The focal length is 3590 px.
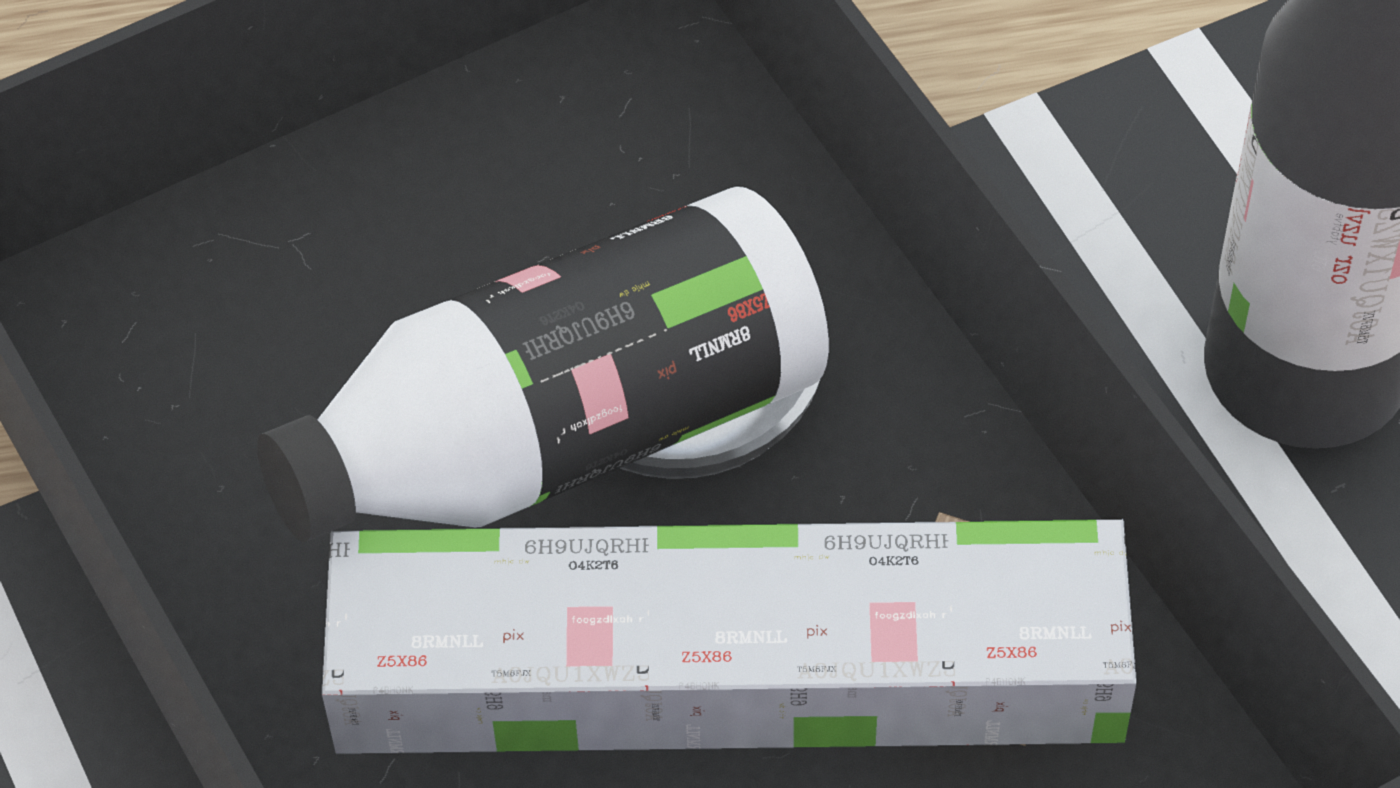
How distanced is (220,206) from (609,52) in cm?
13.0

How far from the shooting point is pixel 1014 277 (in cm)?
99.3

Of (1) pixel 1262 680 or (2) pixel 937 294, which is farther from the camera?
(2) pixel 937 294

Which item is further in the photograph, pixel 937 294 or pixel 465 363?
pixel 937 294

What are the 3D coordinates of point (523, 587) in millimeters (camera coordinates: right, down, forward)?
(-45, 49, 916)

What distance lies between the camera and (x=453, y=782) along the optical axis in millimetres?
968

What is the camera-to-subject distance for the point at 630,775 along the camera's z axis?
96.9 cm

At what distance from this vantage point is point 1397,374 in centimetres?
101.0

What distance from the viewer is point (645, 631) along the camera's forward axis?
2.980ft

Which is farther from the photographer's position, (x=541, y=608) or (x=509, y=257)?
(x=509, y=257)

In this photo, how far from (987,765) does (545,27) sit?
286 millimetres

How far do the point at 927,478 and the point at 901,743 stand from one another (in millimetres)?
115

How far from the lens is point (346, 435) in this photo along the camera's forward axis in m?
0.918

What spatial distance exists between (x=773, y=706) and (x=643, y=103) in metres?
0.254

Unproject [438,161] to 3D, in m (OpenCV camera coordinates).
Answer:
(-0.079, -0.070, 1.084)

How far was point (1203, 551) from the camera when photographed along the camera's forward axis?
0.956 m

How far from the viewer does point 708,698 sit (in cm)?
90.5
